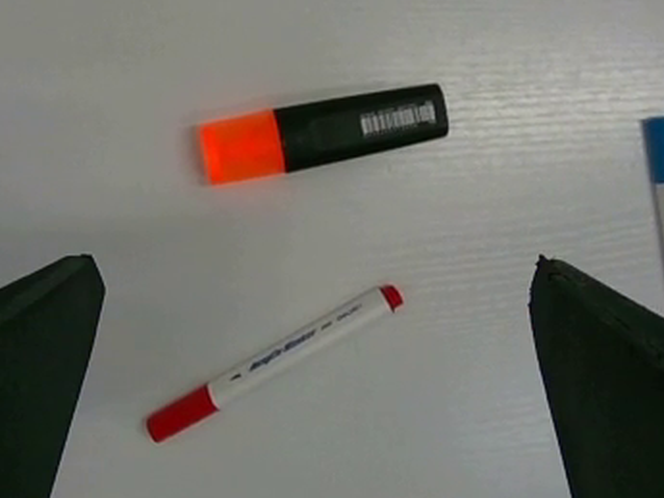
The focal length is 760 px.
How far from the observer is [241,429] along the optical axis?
0.339m

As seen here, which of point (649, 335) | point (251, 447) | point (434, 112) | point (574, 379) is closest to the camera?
point (649, 335)

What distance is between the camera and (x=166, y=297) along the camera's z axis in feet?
1.072

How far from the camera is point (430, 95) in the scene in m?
0.317

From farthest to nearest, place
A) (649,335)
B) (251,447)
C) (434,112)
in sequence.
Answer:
1. (251,447)
2. (434,112)
3. (649,335)

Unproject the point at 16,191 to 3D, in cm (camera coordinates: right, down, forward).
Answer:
(-13.1, -2.4, 31.3)

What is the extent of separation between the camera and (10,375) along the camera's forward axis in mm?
113

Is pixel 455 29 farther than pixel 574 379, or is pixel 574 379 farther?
pixel 455 29

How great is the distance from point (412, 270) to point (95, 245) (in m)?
0.137

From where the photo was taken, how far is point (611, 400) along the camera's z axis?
10.7cm

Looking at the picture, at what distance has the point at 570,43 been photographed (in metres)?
0.331

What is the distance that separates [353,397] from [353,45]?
0.155m

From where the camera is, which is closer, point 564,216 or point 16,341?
point 16,341

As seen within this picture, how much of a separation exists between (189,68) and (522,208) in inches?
6.28

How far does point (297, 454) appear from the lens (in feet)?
1.128

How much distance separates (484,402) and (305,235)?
113mm

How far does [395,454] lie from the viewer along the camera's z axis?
349 millimetres

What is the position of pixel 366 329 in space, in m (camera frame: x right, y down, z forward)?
(0.015, 0.035, 0.339)

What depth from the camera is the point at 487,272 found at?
0.342 meters

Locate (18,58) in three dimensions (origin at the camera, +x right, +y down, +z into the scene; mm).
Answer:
(-129, -79, 305)

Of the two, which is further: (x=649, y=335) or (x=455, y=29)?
(x=455, y=29)

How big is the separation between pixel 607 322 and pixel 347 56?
235 mm

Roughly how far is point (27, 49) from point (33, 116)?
2.8 cm
